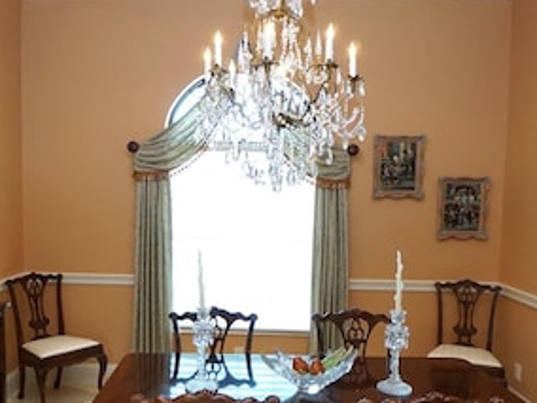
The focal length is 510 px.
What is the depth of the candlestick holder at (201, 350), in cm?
236.3
